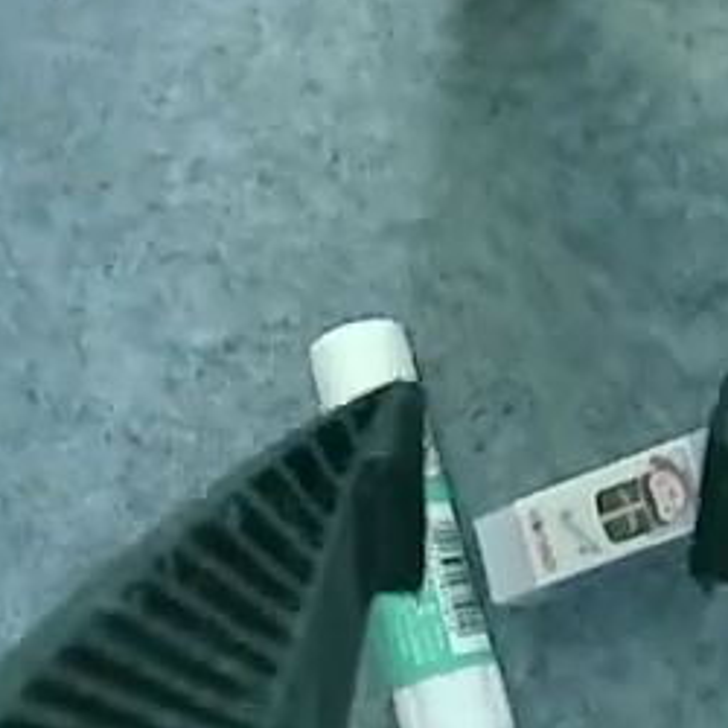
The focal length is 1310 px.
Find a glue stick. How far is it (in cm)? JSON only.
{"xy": [441, 645], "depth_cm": 23.2}
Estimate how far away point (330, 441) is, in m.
0.121
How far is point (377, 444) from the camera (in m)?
0.119
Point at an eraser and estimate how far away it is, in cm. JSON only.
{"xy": [598, 516], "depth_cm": 22.8}
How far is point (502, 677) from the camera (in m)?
0.241
